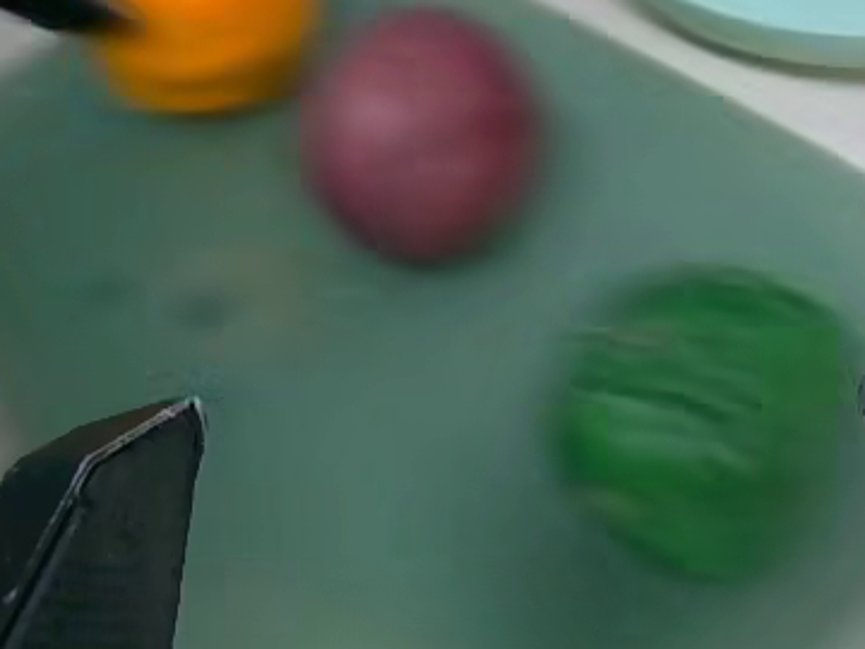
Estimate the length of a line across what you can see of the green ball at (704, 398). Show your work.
Actual span ≈ 5.7 cm
Opposite edges: (633, 541), (765, 277)
Span in the image = sqrt((765 - 633)^2 + (541 - 277)^2) = 295 px
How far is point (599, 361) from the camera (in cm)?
17.4
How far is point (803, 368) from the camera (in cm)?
17.1
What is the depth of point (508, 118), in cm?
22.7
